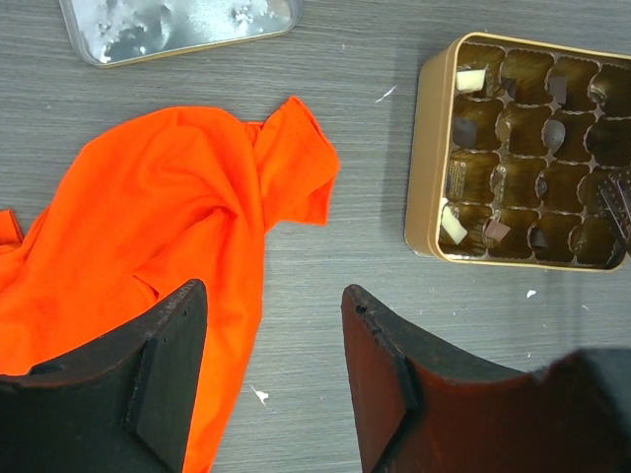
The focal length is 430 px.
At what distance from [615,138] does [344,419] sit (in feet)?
1.135

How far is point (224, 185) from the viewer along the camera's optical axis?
32.3cm

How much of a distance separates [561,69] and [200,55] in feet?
0.991

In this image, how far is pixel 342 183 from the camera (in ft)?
1.257

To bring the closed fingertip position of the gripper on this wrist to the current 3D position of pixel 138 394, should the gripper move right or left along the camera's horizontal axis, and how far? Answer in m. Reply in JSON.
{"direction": "left", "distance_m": 0.017}

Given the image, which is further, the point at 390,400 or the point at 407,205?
the point at 407,205

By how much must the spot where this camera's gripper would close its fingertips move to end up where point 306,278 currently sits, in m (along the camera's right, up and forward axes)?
(0.006, -0.019, 0.234)

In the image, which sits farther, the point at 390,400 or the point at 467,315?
the point at 467,315

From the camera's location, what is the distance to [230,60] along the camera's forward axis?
35.3 centimetres

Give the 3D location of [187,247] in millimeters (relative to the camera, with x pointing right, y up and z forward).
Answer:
(-95, -8, 309)

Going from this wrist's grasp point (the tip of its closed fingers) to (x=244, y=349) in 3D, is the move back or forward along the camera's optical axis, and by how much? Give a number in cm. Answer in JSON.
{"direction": "forward", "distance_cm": 17.6}

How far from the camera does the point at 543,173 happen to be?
0.382 m

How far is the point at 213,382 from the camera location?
311 millimetres

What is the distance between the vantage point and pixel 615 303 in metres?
0.459

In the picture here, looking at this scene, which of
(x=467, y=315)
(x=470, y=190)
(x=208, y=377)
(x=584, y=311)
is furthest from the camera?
(x=584, y=311)

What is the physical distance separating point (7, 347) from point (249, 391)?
0.200 m

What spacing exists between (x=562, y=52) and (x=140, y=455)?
0.410 m

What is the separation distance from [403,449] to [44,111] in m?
0.365

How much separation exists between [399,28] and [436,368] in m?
0.376

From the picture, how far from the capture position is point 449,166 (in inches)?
15.08

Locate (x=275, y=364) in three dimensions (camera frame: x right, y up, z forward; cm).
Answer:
(-3.7, -11.5, 38.2)

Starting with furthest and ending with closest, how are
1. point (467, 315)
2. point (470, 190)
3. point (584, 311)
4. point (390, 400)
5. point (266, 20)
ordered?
point (584, 311)
point (467, 315)
point (470, 190)
point (266, 20)
point (390, 400)

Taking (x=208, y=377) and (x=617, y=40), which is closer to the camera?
(x=208, y=377)

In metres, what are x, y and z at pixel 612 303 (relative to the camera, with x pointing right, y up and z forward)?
(0.303, -0.068, 0.459)

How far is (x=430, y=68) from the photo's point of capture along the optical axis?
14.58 inches

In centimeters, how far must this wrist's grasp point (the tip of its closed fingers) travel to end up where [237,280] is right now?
17.9

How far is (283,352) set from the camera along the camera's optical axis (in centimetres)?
38.3
